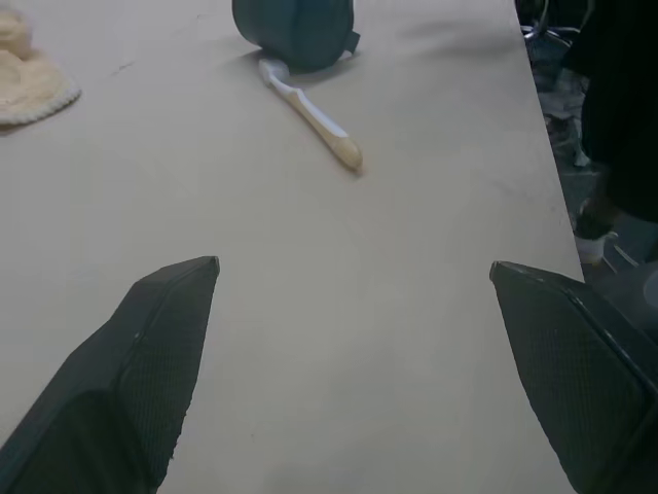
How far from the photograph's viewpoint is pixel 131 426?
0.196 feet

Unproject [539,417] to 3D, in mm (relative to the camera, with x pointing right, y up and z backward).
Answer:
(42, -34, -80)

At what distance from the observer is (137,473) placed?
0.06m

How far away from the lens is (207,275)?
95mm

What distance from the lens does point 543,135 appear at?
0.876 ft

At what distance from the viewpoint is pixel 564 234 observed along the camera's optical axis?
204mm

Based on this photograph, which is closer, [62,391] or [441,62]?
[62,391]

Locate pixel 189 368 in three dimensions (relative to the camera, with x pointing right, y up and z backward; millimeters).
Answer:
(-28, -24, -81)

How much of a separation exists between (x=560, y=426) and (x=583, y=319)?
21 millimetres

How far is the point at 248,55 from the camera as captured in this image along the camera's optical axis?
376 millimetres

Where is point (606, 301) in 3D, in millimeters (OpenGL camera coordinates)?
(50, -9, -72)

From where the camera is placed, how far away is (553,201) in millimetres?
221

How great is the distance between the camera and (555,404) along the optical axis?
0.07 metres

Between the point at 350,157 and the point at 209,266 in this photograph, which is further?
the point at 350,157

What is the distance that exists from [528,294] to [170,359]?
73mm

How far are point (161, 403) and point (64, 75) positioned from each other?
0.38 metres

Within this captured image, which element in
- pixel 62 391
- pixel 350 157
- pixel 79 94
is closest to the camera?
pixel 62 391

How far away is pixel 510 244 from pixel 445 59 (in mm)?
228

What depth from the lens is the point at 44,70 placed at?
336 millimetres

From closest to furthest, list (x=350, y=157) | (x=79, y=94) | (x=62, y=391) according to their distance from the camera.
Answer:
(x=62, y=391) → (x=350, y=157) → (x=79, y=94)

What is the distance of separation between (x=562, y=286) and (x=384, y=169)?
6.93 inches

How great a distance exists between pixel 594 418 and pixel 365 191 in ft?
0.58

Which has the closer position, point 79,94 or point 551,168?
point 551,168
